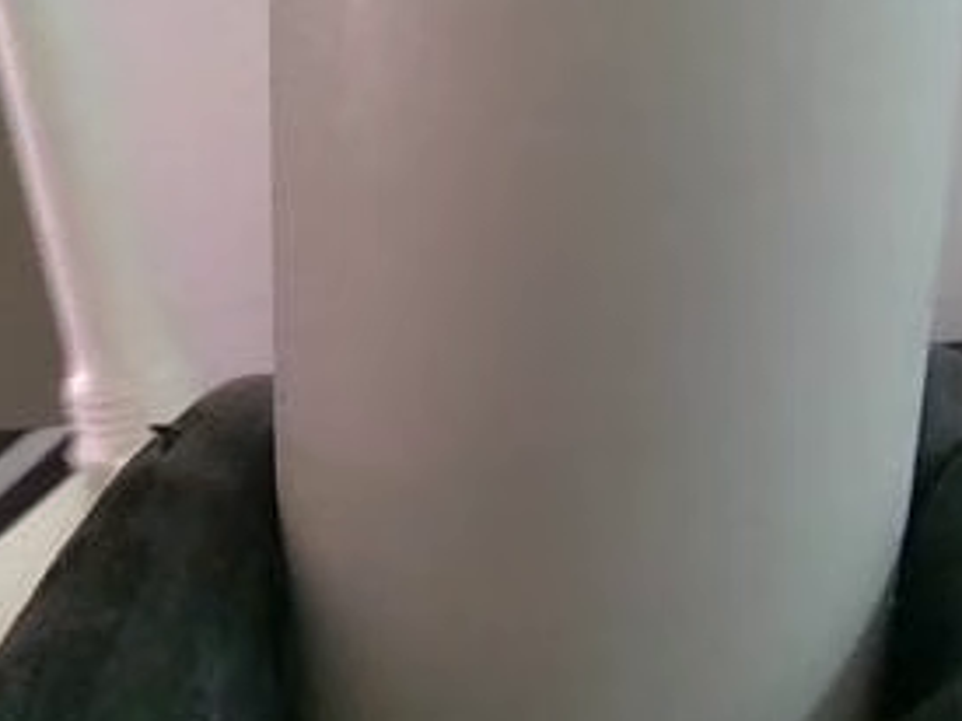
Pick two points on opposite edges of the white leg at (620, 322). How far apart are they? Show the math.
Real size ≈ 3.2 cm
Endpoints: (278, 322), (928, 322)
Size in pixels = 928 − 278 = 650 px
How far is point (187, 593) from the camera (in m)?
0.066
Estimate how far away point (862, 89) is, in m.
0.063
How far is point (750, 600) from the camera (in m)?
0.066
